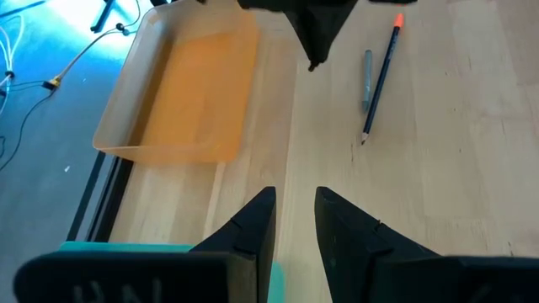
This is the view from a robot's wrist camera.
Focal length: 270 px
to line up with the gripper, the grey stick @ (368, 80) should go in the frame to the left.
In the frame, the orange bin @ (186, 93) relative to the grey stick @ (368, 80) is on the left.
